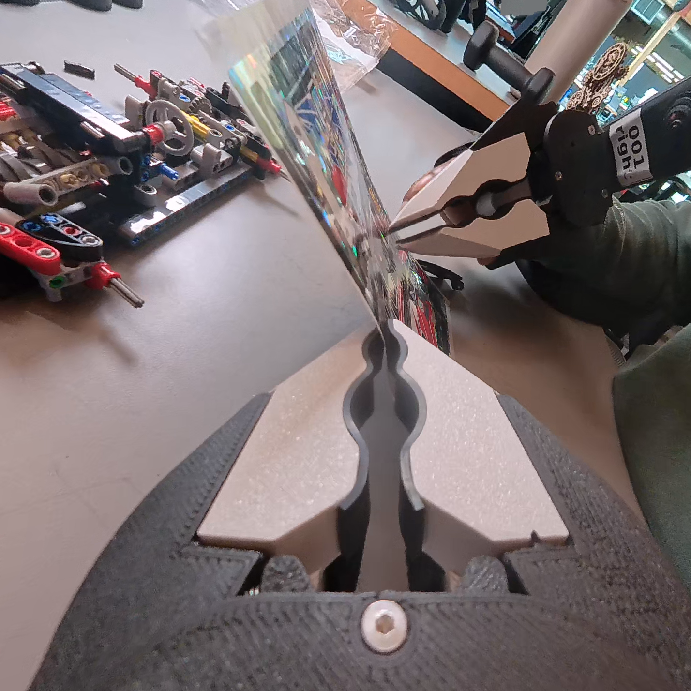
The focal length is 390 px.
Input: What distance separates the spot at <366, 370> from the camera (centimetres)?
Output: Close to 10.5 centimetres.
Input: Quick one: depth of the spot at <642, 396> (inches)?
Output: Looks like 11.5 inches.
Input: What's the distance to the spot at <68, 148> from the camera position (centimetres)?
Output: Roughly 19.6 centimetres from the viewpoint.
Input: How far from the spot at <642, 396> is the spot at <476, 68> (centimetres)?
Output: Roughly 64.2 centimetres.
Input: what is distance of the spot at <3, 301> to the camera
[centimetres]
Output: It's 17.0 centimetres away.
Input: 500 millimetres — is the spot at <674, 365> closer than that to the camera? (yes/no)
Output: Yes.
